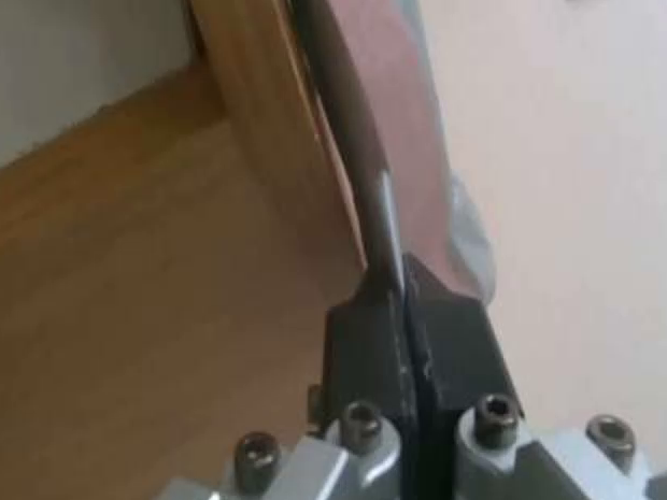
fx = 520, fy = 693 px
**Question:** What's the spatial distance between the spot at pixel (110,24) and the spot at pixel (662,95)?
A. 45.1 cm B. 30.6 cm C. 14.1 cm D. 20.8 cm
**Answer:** A

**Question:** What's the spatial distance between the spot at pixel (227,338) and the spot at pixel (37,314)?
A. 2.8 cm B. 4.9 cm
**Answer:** B

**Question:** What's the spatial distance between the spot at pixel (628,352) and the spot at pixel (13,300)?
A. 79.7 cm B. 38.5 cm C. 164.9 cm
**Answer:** B

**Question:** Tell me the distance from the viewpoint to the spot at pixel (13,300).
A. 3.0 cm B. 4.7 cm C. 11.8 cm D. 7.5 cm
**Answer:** C

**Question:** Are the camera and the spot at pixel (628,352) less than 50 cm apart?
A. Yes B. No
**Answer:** A

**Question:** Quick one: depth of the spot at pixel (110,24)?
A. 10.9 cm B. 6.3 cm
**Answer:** A

